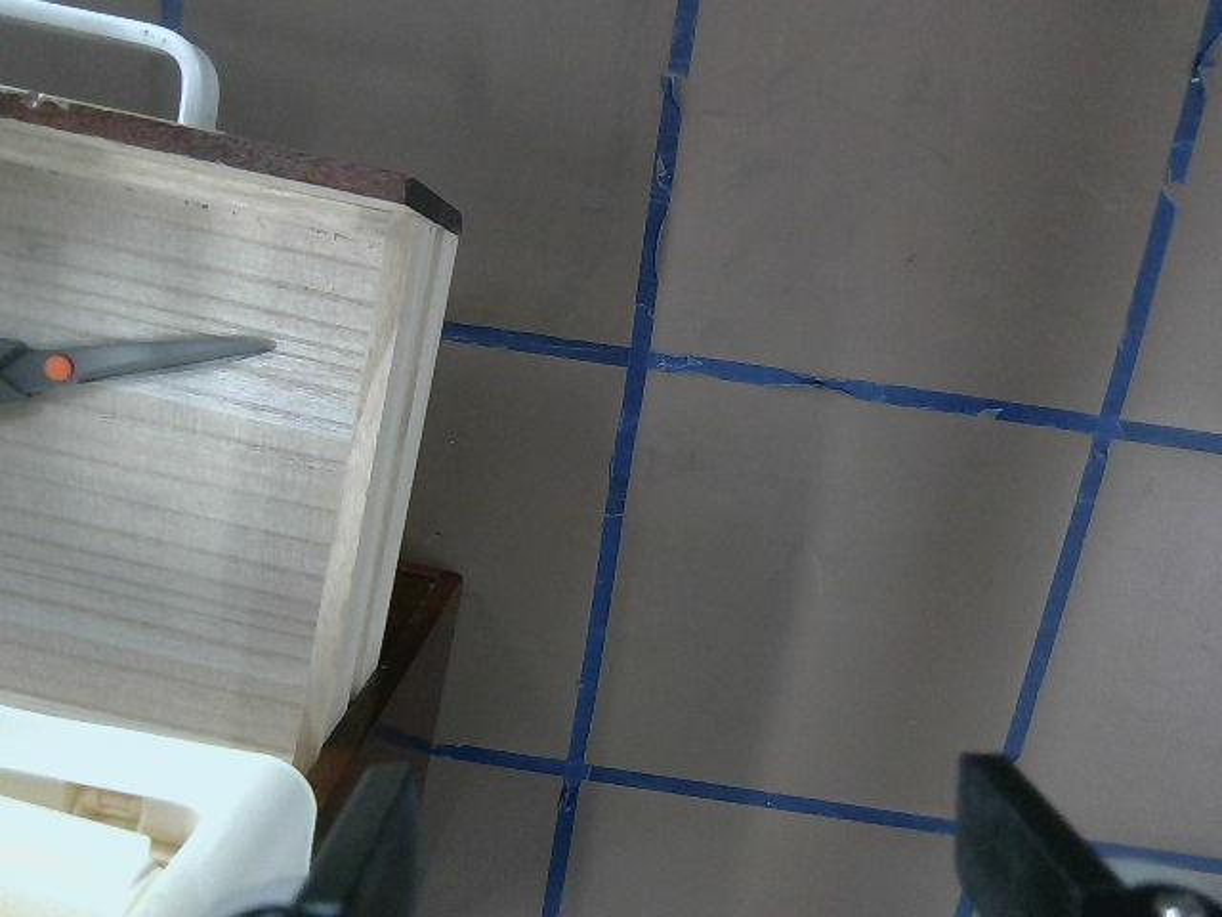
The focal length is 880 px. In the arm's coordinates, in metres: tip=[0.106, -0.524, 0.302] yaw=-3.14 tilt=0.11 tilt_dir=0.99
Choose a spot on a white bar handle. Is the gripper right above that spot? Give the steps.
White bar handle: pixel (201, 86)
Going straight down, the gripper lands at: (674, 462)
Error right in the image ~ -0.162 m
Error up in the image ~ 0.159 m
Image right, in the arm's axes = (cos(yaw), sin(yaw)) = (cos(-3.14), sin(-3.14)) = (-1.000, -0.002)
Image up, in the arm's axes = (-sin(yaw), cos(yaw)) = (0.002, -1.000)
Move = error right * image right + error up * image up = -0.162 * (-1.000, -0.002) + 0.159 * (0.002, -1.000) = (0.162, -0.159) m
New position = tip + move = (0.106, -0.524) + (0.162, -0.159) = (0.268, -0.683) m
Length of the move = sqrt(0.162**2 + (-0.159)**2) = 0.227 m
Lined up (within 0.02 m)? 0.227 >= 0.02, so no
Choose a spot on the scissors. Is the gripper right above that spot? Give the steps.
Scissors: pixel (31, 371)
Going straight down, the gripper lands at: (674, 462)
Error right in the image ~ -0.254 m
Error up in the image ~ 0.060 m
Image right, in the arm's axes = (cos(yaw), sin(yaw)) = (cos(-3.14), sin(-3.14)) = (-1.000, -0.002)
Image up, in the arm's axes = (-sin(yaw), cos(yaw)) = (0.002, -1.000)
Move = error right * image right + error up * image up = -0.254 * (-1.000, -0.002) + 0.060 * (0.002, -1.000) = (0.254, -0.059) m
New position = tip + move = (0.106, -0.524) + (0.254, -0.059) = (0.360, -0.583) m
Length of the move = sqrt(0.254**2 + (-0.059)**2) = 0.261 m
Lined up (within 0.02 m)? 0.261 >= 0.02, so no
